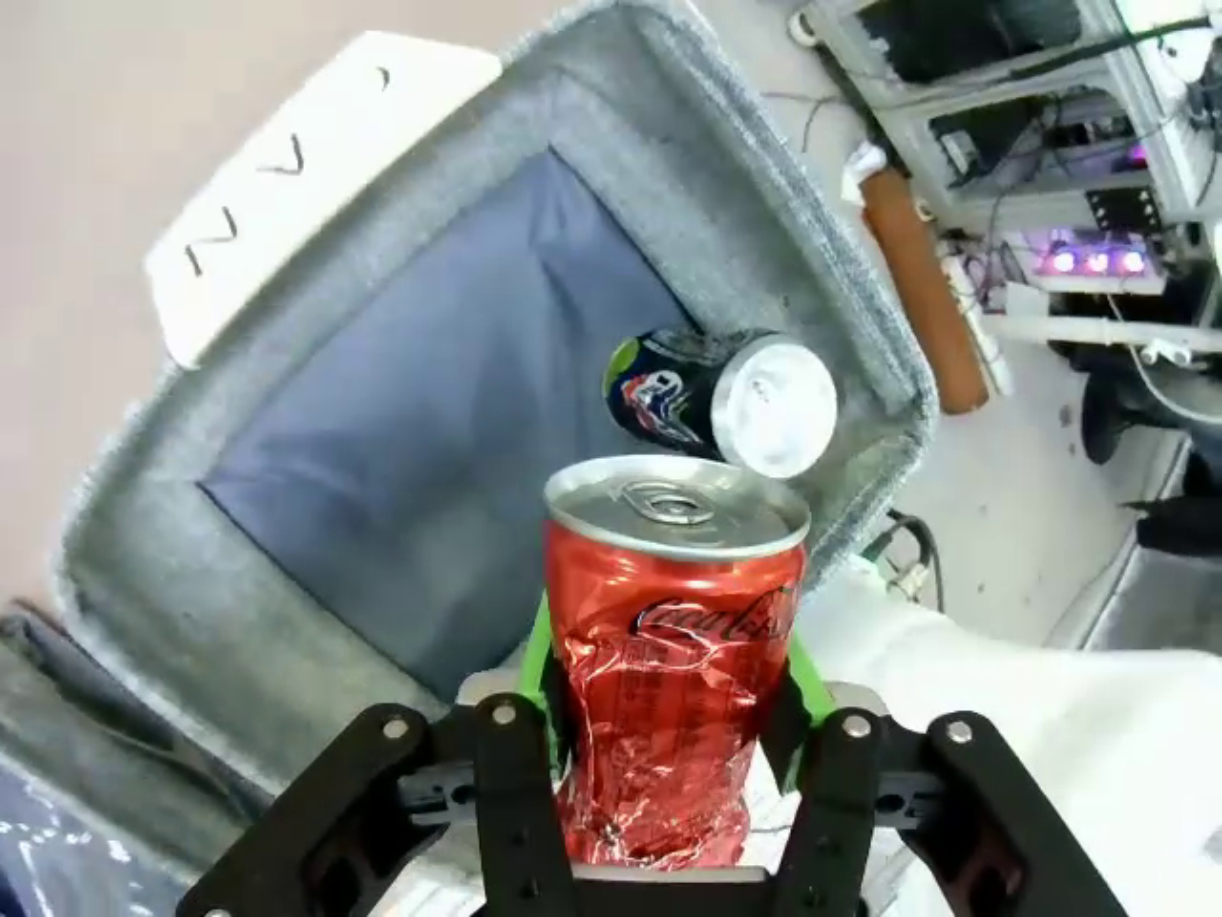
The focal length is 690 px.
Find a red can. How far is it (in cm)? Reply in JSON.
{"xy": [676, 558], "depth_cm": 11.2}
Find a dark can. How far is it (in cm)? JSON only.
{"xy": [745, 400], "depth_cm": 26.1}
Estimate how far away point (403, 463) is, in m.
0.31
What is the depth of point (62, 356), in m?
0.23
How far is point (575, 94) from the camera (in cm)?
27.3
